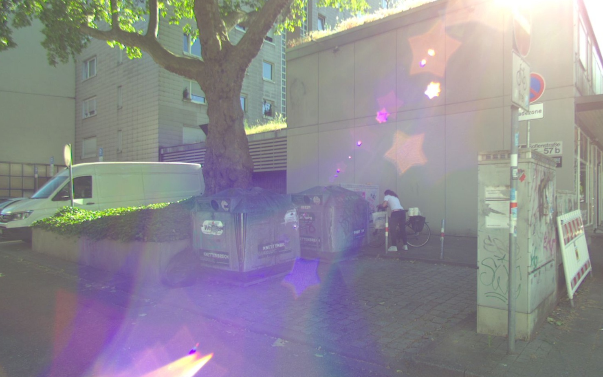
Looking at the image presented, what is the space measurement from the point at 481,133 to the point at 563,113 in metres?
2.03

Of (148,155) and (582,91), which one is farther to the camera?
(148,155)

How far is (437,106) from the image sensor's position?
1252 cm

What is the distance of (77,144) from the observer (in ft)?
101

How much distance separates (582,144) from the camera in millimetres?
11179

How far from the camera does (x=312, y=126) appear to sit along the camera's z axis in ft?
51.8

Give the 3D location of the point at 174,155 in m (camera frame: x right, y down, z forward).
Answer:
(-6.86, -1.73, 22.27)

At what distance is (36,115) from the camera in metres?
29.4

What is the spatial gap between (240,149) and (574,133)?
889 centimetres

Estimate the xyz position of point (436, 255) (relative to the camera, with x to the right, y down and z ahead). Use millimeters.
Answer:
(3044, 1475, 9098)

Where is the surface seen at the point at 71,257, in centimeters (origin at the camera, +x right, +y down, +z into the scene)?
(-542, 159, 971)

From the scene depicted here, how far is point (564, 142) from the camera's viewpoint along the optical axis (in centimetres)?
1025

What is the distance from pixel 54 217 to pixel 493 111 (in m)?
12.5

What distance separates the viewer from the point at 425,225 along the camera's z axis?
9.94 meters

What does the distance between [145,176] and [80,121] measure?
1942 centimetres

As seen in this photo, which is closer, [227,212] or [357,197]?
[227,212]

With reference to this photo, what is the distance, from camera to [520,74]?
340 cm

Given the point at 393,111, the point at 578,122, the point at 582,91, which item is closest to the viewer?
the point at 578,122

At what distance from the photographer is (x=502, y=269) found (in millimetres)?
7643

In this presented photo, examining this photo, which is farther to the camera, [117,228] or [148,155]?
[148,155]

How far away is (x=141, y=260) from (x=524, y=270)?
709cm

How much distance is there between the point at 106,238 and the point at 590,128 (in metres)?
14.1

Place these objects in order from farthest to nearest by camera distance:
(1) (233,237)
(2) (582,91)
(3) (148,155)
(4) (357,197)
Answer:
(3) (148,155) → (2) (582,91) → (4) (357,197) → (1) (233,237)
